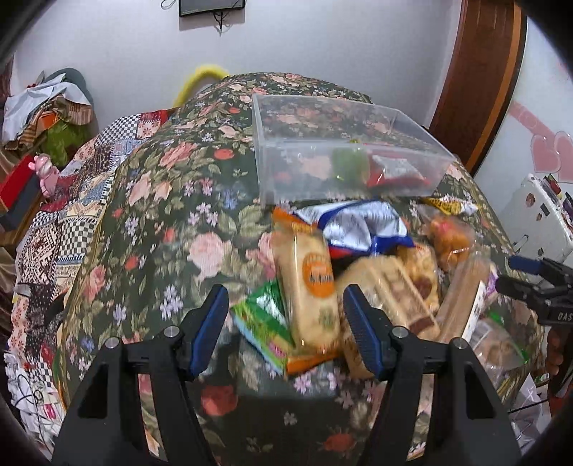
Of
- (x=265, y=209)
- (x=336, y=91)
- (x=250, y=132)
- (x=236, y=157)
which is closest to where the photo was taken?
(x=265, y=209)

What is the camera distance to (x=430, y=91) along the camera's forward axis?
1.512 m

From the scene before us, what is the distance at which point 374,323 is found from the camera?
0.251ft

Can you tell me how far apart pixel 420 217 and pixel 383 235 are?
127 millimetres

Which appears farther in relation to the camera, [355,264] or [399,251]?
[399,251]

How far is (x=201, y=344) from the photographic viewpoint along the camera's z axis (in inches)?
2.74

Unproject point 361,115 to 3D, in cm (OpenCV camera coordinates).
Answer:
(11.8, -18.6, 30.5)

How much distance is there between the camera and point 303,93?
58.4 centimetres

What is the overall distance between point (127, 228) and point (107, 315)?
0.113 metres

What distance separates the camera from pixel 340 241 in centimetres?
16.7

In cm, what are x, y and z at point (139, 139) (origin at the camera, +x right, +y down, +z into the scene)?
(-60.8, -37.9, 69.7)

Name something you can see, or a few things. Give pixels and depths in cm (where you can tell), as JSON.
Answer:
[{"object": "red packet", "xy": [394, 172], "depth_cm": 22.1}, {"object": "orange label", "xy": [312, 283], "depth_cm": 12.5}, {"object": "green packet", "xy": [265, 323], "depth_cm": 13.5}, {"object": "yellow packet", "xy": [451, 206], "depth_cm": 21.4}, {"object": "clear plastic box", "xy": [344, 151]}, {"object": "floral-covered table", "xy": [150, 222], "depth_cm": 21.5}]

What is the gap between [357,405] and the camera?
0.367ft

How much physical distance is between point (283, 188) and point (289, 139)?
0.463 feet

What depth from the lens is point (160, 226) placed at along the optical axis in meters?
0.208

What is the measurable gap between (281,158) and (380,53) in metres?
1.827

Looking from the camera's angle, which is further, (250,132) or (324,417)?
(250,132)

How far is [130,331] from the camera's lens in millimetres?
140
